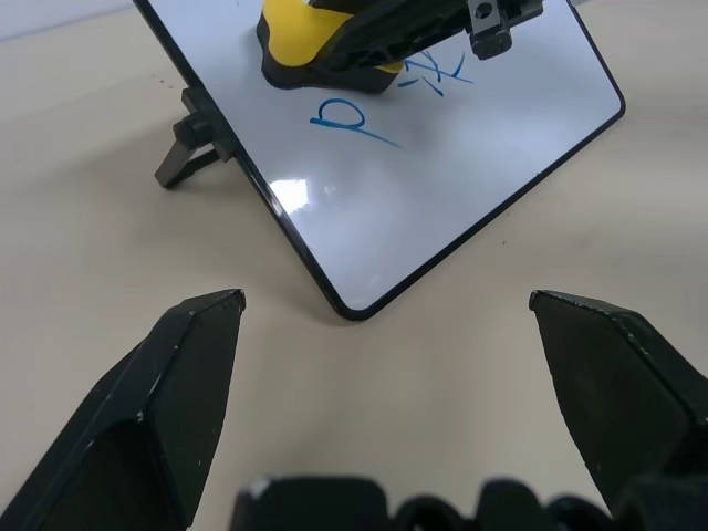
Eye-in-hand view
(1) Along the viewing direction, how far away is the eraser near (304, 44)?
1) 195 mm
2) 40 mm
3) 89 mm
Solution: 1
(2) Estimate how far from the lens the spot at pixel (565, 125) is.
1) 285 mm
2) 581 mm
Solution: 1
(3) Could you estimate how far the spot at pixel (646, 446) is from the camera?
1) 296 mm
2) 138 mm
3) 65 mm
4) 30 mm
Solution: 3
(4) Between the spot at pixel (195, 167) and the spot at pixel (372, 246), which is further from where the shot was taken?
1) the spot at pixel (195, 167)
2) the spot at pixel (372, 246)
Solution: 1
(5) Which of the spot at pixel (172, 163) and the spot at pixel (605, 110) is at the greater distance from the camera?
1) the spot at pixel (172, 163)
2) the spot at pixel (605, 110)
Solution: 2
